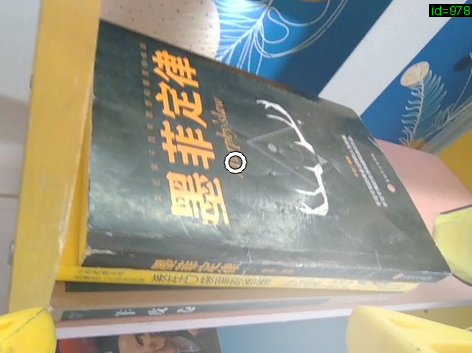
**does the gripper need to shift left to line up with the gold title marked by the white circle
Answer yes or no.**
No

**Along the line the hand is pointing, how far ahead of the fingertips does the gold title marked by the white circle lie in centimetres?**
Around 9.5 centimeters

